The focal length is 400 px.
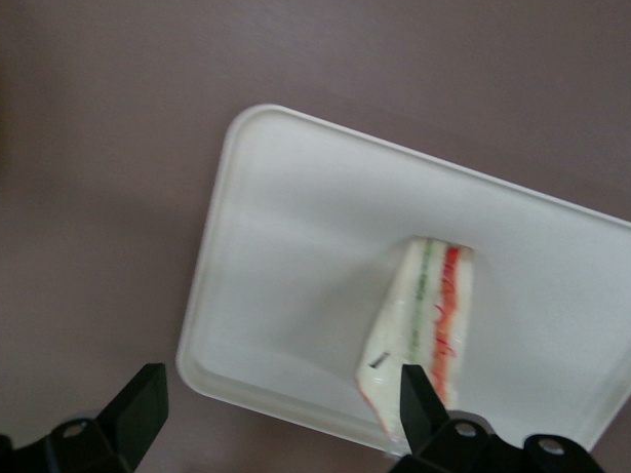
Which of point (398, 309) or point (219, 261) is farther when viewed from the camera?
point (219, 261)

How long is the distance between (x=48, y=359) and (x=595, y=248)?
0.50 meters

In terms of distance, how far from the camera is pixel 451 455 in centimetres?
9.4

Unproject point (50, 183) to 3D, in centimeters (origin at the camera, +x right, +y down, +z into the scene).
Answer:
(-22.0, -4.4, 33.0)

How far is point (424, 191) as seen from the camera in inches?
12.00

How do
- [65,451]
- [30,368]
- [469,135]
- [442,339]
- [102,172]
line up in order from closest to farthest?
1. [65,451]
2. [442,339]
3. [469,135]
4. [102,172]
5. [30,368]

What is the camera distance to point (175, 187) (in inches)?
12.69

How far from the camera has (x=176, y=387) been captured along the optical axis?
381 millimetres

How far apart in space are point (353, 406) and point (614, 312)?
0.23 meters

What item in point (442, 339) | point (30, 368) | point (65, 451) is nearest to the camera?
point (65, 451)

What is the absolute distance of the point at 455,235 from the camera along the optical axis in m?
0.31

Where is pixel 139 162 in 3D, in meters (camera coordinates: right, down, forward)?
(-0.141, -0.059, 0.319)

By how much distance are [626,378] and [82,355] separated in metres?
0.49

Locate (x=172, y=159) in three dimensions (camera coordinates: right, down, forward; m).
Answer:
(-0.113, -0.061, 0.316)

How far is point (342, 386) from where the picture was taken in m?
0.36

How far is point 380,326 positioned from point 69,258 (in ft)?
0.91

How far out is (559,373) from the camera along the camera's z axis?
1.113 ft

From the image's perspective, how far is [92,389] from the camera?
0.39 metres

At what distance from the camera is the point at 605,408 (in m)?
0.34

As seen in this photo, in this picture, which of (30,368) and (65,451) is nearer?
(65,451)

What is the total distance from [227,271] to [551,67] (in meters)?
0.29

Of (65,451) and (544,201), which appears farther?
(544,201)

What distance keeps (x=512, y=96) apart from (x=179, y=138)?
248 millimetres
